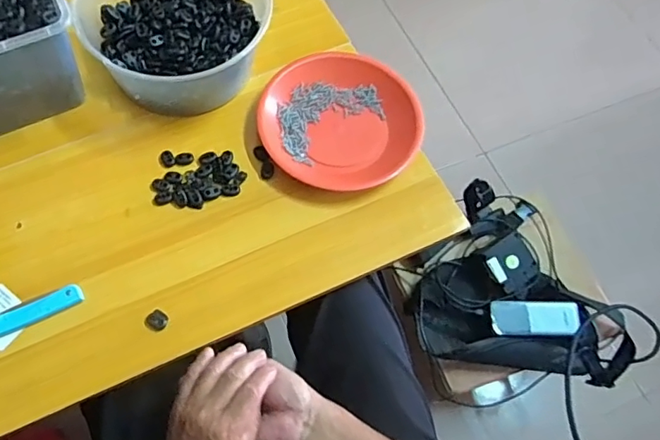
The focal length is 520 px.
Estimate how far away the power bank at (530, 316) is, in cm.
78.3
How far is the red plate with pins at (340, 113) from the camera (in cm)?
62.9
